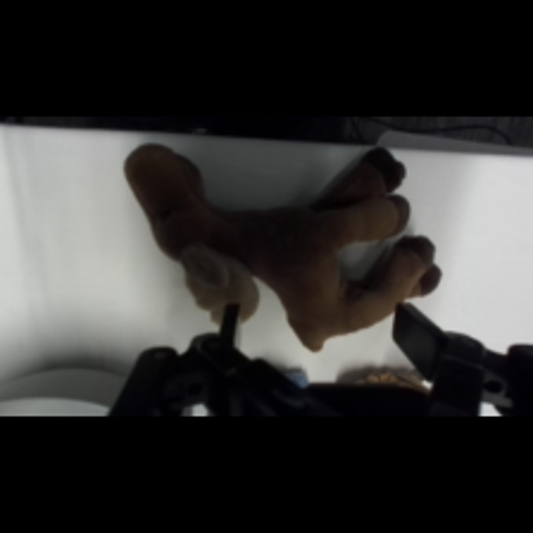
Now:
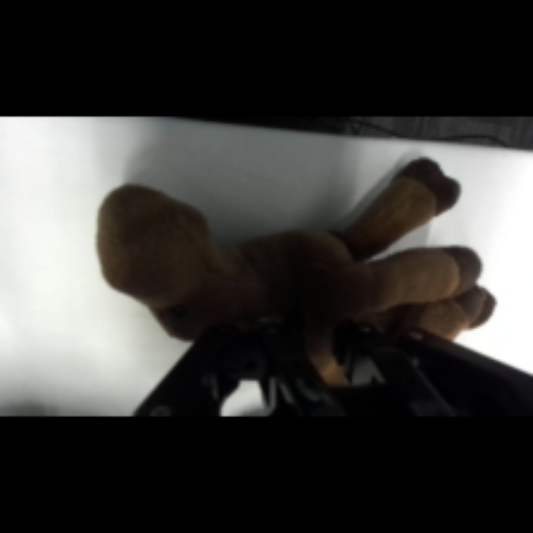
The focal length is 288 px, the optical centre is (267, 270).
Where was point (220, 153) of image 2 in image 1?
[225, 152]
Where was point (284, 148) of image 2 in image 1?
[272, 148]
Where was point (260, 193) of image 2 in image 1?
[255, 182]
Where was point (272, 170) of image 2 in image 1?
[263, 164]
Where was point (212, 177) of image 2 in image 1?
[220, 170]
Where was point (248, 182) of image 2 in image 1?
[246, 173]
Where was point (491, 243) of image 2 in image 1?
[436, 219]
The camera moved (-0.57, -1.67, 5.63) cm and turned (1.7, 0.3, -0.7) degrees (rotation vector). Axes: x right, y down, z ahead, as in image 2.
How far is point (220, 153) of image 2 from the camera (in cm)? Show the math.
In image 1: (225, 152)
Lens distortion: small
Without the rotation = (225, 152) rotated by (-1.7, -0.3, 0.7) degrees = (225, 161)
Disparity in y = 161 - 153 = 8 px, too small to triangulate
Depth by eye ≈ 14.6 cm
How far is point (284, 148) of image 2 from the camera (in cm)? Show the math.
In image 1: (272, 148)
Lens distortion: small
Without the rotation = (272, 148) rotated by (-1.7, -0.3, 0.7) degrees = (272, 158)
Disparity in x = 272 - 284 = -12 px
Pixels from centre = 272 - 267 = 5 px
Depth = (focal length * move right - pixels from centre * move ahead) / disparity = (288 * (-0.57) - 5 * 5.63) / (-12) = (-164.16 - 28.15) / (-12) = -192.31 / (-12) = 16.0 cm
